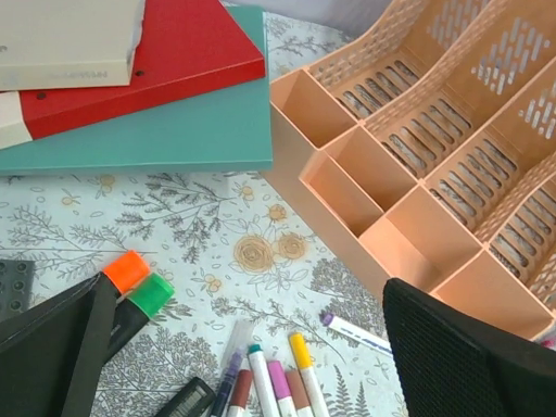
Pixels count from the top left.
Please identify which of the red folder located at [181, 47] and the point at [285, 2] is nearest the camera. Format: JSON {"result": "red folder located at [181, 47]"}
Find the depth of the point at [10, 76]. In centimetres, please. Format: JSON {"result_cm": 38.1}
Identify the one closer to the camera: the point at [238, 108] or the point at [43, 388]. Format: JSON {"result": "point at [43, 388]"}
